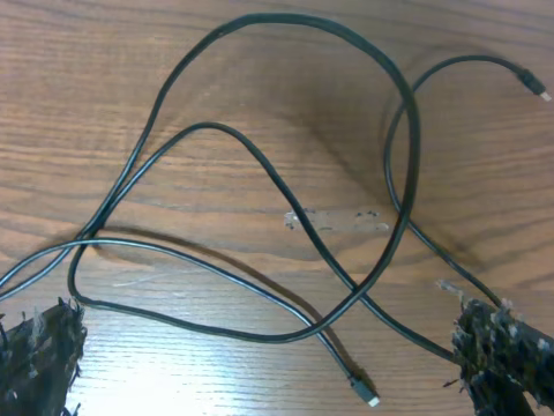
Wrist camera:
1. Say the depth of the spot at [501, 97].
0.316 m.
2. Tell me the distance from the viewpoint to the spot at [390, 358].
0.288 m.
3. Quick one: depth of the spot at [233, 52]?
0.305 m.
